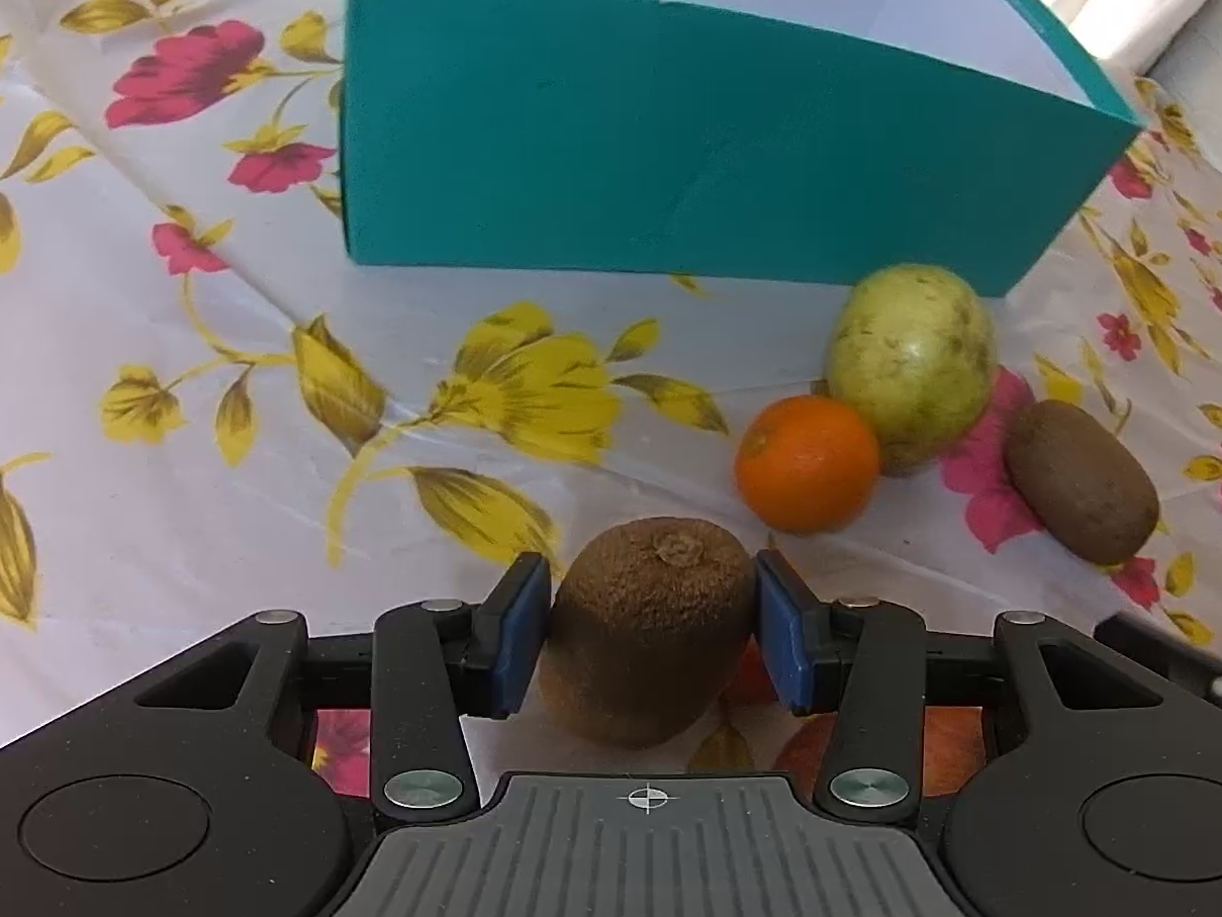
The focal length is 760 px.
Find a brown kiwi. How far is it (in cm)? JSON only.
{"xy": [648, 629], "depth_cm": 12.3}
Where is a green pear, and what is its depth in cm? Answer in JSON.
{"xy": [911, 361], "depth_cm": 21.1}
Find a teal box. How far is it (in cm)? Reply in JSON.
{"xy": [694, 153], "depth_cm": 22.0}
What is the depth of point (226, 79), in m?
0.269
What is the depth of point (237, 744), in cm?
6.0
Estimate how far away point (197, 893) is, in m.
0.042
